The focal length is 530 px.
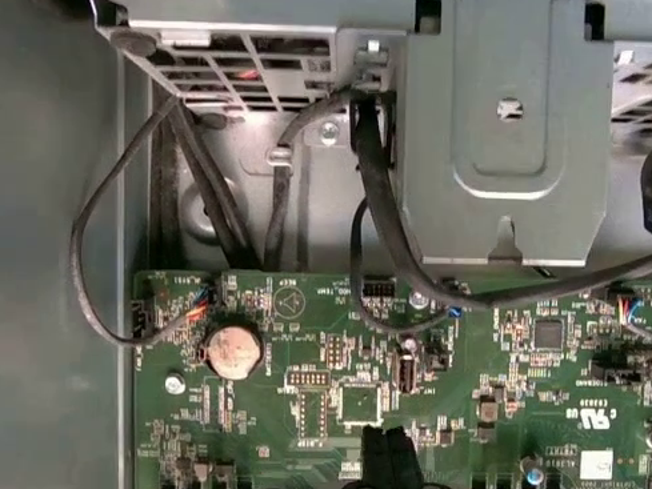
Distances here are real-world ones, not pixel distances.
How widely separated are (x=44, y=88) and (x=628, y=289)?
20.6 centimetres

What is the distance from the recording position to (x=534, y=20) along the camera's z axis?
0.401 ft

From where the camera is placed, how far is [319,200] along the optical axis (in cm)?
22.2

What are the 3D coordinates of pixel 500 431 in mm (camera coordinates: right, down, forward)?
(71, 76, 206)

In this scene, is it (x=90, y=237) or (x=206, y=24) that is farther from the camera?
(x=90, y=237)

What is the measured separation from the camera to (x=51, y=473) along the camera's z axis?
158mm

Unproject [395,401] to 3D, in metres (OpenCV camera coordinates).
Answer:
(0.028, 0.063, 0.207)

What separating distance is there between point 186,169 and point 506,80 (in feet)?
0.466

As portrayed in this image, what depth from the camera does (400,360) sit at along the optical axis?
19.6cm

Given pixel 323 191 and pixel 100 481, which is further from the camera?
pixel 323 191

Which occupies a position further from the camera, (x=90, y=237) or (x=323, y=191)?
(x=323, y=191)

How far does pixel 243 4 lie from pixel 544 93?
0.241 ft

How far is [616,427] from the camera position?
0.673ft

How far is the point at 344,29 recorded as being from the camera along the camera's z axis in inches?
4.96

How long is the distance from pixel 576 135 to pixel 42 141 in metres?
0.142

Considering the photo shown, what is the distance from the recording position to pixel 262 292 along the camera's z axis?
0.208 m

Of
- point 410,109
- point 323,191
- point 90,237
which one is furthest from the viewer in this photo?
point 323,191

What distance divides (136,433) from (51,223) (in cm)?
9.7

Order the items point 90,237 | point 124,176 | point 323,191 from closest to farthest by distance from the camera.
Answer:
point 90,237
point 124,176
point 323,191

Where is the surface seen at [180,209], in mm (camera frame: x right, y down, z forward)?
(-60, -14, 225)

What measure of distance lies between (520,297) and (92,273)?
0.152 meters

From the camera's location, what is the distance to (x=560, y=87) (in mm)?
123

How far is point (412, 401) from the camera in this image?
20.7 cm
